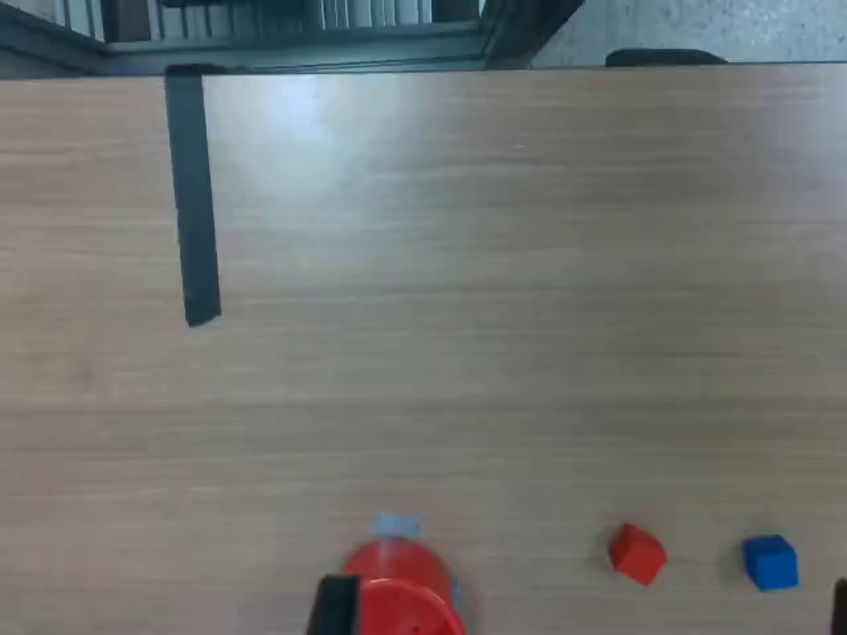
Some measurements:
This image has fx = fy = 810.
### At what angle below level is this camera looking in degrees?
80

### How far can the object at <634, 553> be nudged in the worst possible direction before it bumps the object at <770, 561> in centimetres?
6.0

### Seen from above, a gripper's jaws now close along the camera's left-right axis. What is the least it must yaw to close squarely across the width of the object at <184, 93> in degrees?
4

